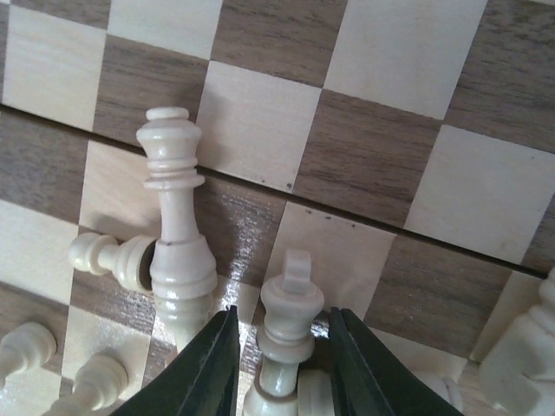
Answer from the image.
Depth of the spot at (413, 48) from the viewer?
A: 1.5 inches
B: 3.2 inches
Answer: B
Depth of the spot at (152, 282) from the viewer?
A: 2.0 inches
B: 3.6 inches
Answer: B
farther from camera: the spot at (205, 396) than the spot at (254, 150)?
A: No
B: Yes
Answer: A
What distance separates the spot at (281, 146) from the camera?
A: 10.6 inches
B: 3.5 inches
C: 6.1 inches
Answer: B
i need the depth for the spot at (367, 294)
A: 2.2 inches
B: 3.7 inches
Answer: B
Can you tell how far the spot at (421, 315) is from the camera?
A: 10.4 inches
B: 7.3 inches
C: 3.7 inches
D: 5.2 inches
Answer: C
